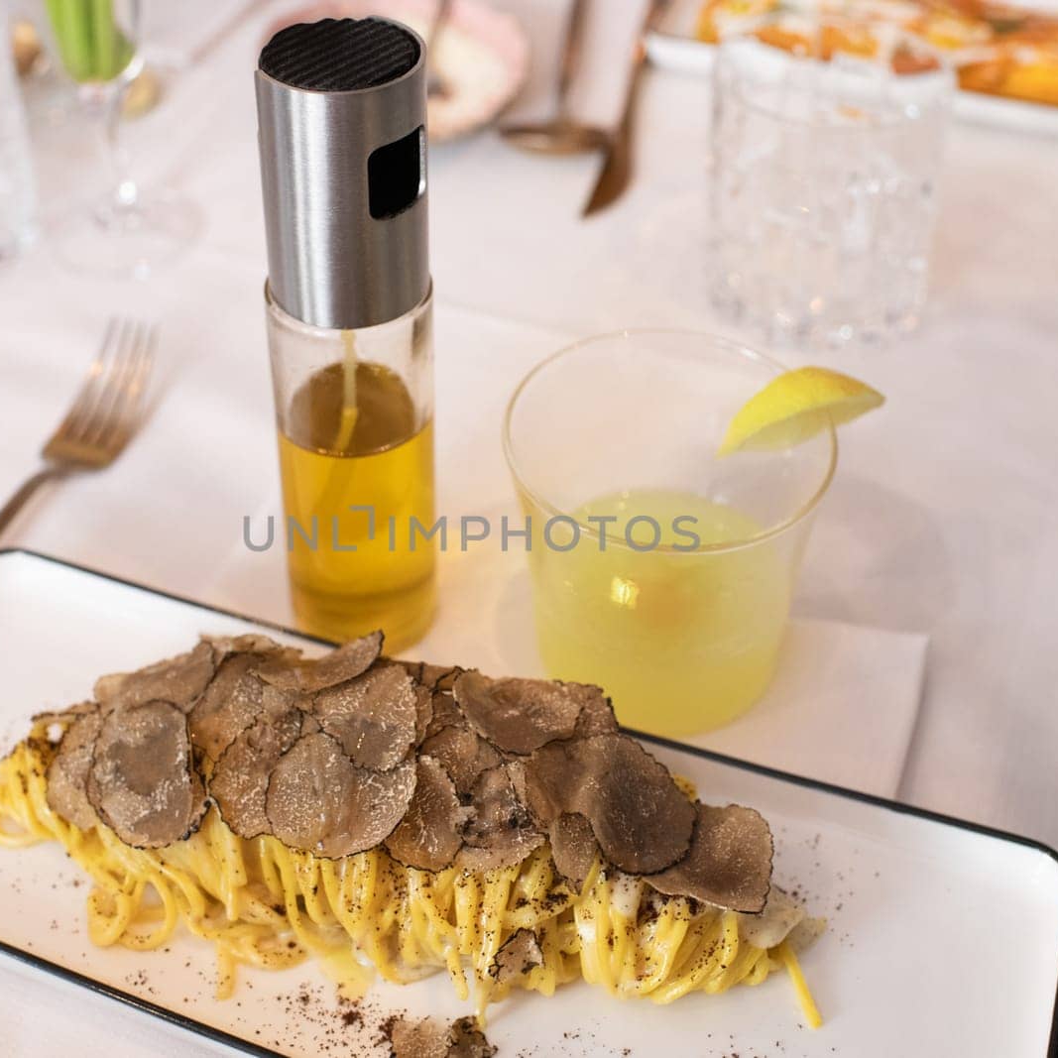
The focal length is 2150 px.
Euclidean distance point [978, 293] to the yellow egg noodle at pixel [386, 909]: 30.5 centimetres.
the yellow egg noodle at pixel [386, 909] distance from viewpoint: 46.7 centimetres.
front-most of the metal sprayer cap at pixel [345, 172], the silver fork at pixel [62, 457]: The metal sprayer cap.
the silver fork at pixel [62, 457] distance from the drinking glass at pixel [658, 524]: 17.6 centimetres.
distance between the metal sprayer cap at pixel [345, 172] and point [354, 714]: 11.7 centimetres.
